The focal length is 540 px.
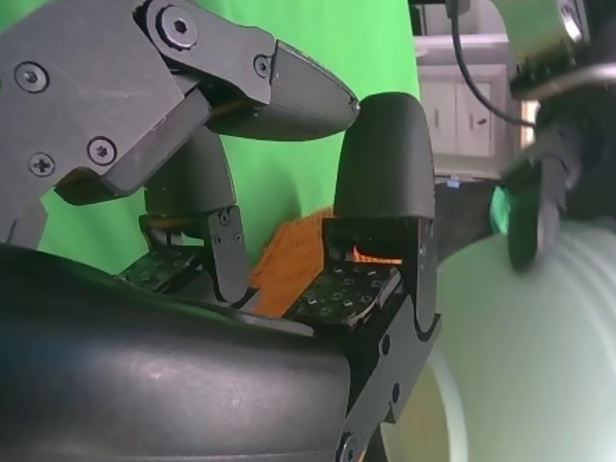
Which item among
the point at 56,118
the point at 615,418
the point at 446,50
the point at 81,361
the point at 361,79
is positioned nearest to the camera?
the point at 81,361

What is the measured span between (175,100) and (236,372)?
52 millimetres

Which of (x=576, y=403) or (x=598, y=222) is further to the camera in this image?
(x=598, y=222)

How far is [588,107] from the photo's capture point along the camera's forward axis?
0.923ft

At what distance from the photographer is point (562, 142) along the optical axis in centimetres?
26.8

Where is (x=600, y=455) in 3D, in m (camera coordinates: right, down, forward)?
(0.117, 0.090, 0.205)

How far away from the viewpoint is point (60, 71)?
0.090m

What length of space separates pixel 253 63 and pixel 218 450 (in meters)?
0.078

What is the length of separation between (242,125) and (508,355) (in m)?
0.166

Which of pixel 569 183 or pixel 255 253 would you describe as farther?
pixel 255 253

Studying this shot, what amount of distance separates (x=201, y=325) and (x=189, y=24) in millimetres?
58

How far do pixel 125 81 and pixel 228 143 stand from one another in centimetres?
31.6

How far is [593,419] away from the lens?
20.7 cm

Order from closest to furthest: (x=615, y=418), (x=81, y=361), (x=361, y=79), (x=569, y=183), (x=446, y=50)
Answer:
1. (x=81, y=361)
2. (x=615, y=418)
3. (x=569, y=183)
4. (x=361, y=79)
5. (x=446, y=50)

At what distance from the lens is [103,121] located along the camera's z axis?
9.4 centimetres

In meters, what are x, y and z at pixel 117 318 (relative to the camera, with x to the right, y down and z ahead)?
(-0.025, 0.012, 0.074)

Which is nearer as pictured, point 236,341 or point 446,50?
point 236,341

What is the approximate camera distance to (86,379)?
0.068 metres

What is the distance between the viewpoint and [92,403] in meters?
0.069

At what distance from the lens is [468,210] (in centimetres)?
129.1

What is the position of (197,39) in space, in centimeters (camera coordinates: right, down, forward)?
(-2.1, -3.7, 10.6)

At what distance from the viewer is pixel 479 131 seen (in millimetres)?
2131

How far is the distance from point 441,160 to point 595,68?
2.038 metres
